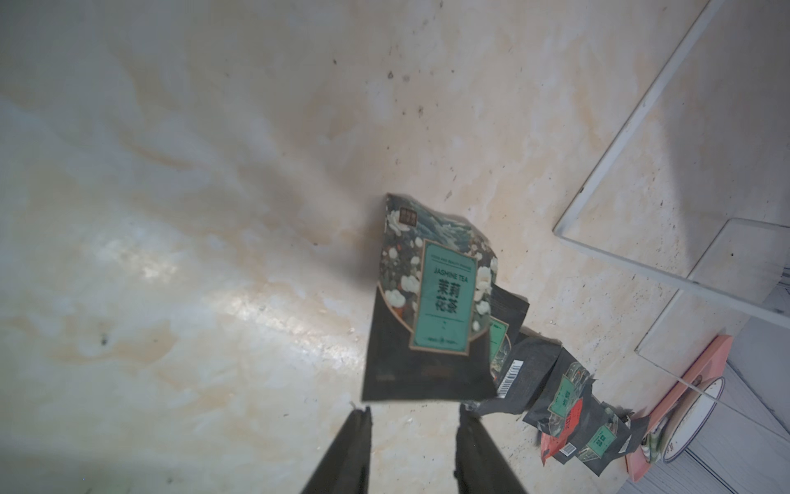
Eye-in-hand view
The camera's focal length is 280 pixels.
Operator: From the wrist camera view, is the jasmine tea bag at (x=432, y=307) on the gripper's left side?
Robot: No
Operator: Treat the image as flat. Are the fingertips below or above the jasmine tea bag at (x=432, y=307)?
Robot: Below
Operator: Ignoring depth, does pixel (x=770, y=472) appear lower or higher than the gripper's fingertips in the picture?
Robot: Lower
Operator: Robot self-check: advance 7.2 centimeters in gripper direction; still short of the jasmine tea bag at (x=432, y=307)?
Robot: No
